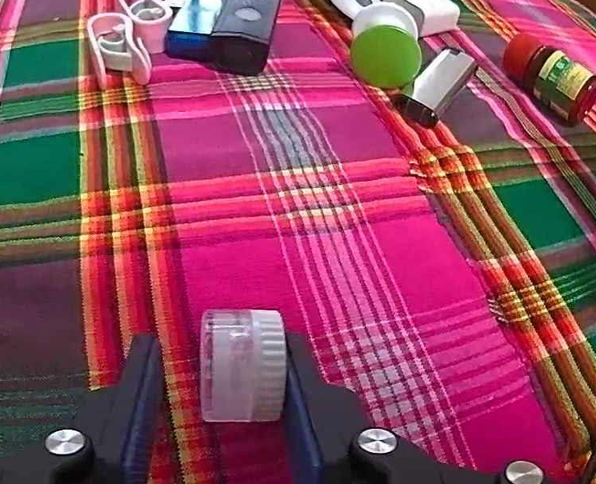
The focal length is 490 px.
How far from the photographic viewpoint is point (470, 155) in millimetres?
201

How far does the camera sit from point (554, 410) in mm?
134

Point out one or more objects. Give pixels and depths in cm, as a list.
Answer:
- blue block (192,26): 20.7 cm

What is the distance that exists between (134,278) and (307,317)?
2.04 inches

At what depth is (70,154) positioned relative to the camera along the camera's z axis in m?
0.17

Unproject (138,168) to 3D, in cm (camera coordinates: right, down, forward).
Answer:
(-5.6, -2.6, 16.6)

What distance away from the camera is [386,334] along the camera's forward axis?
142 mm

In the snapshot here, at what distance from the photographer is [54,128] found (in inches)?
6.80

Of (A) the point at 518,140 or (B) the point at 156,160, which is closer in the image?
(B) the point at 156,160

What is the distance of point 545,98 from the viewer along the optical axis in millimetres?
241

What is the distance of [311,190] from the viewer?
0.570 feet

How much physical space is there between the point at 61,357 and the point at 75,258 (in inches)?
1.31

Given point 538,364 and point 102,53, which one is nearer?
point 538,364

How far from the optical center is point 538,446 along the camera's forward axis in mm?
125

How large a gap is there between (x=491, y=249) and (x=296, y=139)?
8.5cm

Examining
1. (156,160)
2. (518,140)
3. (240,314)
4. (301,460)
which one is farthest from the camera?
(518,140)

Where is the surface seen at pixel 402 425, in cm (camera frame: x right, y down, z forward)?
(2.9, 4.9, 12.5)

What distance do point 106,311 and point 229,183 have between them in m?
0.06
